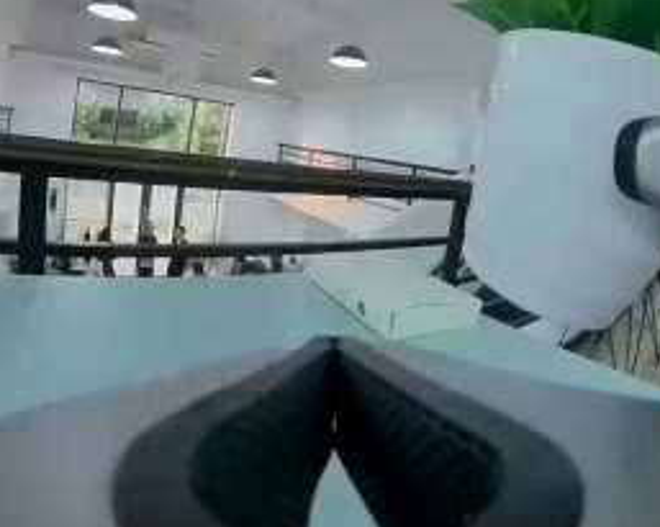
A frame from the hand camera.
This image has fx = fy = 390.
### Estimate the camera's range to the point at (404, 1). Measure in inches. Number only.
188.7

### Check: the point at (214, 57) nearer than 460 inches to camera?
yep

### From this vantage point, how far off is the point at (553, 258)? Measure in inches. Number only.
4.9

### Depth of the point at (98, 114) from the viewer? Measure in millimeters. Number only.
5990

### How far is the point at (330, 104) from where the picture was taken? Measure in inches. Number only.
265.9

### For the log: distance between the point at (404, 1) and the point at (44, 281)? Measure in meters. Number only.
5.928

